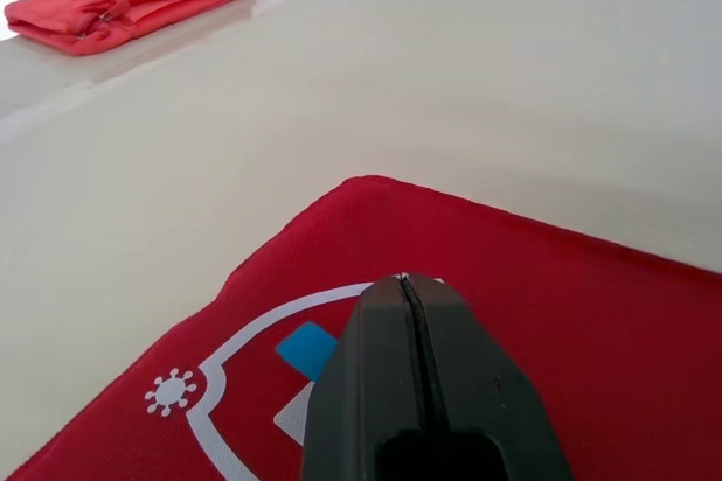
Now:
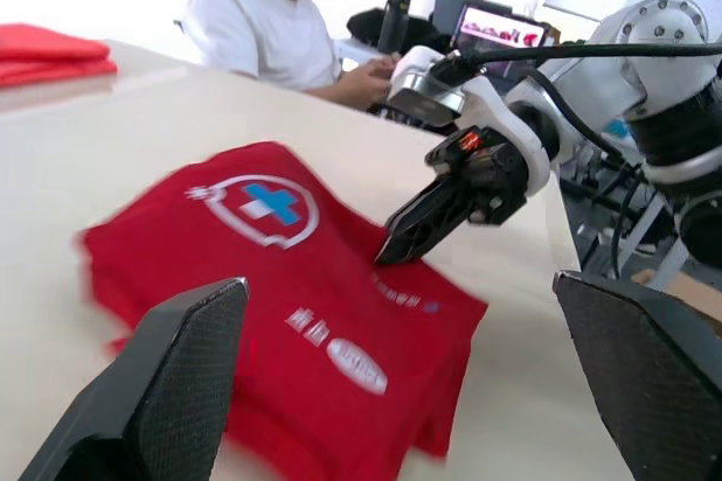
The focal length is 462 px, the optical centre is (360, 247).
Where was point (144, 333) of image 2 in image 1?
on the gripper
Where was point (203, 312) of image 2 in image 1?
on the gripper
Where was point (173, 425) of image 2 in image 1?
on the gripper
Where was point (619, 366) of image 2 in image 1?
on the gripper
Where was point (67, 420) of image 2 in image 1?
on the gripper
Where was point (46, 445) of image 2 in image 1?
on the gripper
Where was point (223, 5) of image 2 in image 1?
out of view
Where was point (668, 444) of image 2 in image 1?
on the gripper
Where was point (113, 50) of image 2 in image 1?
out of view
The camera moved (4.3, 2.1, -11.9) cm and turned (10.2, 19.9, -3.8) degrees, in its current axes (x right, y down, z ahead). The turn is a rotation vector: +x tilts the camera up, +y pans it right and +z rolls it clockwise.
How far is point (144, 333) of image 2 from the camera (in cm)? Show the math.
In image 1: it moves with the camera, so can't triangulate
Estimated depth ≈ 7.1 cm
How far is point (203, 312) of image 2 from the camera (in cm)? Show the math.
In image 1: it moves with the camera, so can't triangulate
Estimated depth ≈ 7.9 cm
